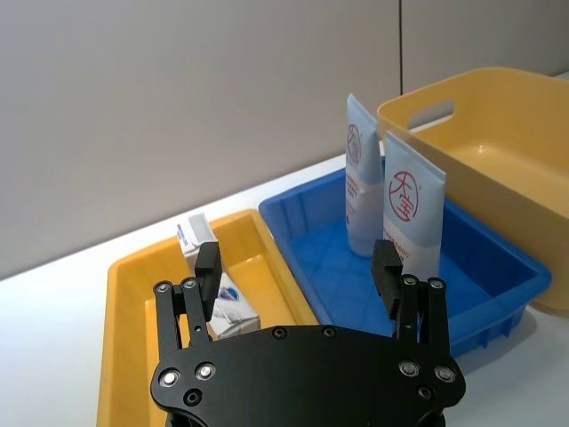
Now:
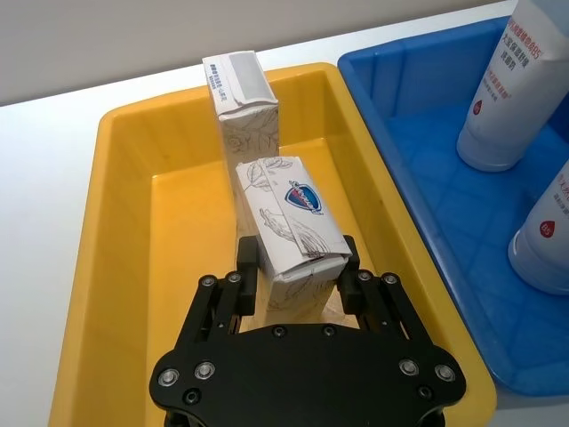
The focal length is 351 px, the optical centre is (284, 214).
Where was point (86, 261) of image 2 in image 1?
[108, 357]
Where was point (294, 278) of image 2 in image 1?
[227, 331]
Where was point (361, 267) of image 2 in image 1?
hidden
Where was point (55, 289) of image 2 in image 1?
[77, 397]
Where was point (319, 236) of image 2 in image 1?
[237, 312]
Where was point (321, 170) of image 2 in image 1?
[262, 276]
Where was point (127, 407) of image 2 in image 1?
out of view
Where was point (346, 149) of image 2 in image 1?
[270, 259]
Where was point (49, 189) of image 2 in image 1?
[68, 325]
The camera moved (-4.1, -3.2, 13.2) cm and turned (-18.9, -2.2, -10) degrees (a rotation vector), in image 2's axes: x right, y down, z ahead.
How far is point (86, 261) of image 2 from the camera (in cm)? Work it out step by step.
Same point in image 1: (108, 357)
Lens distortion: small
With the camera's turn undone = (108, 357) rotated by (18.9, 2.2, 10) degrees = (124, 205)
Disparity in y = 205 - 261 = -56 px
Pixels from centre = 205 - 214 = -9 px
Depth = (focal length * move down - pixels from centre * move ahead) / disparity = (351 * (-3.2) - (-9) * 13.2) / (-56) = (-1123.2 - (-118.8)) / (-56) = -1004.4 / (-56) = 17.9 cm
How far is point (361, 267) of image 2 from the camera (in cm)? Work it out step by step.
Same point in image 1: hidden, so can't triangulate
Depth: about 23.9 cm
